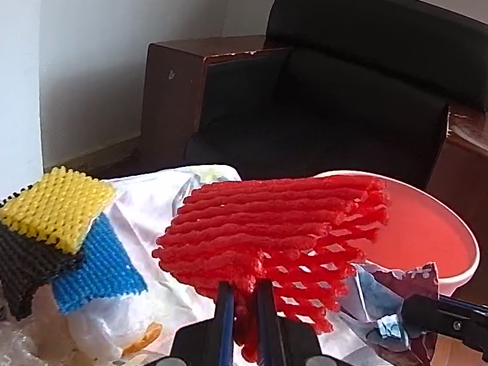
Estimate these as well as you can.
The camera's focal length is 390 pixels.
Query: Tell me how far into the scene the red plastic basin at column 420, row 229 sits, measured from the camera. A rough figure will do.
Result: ~50 centimeters.
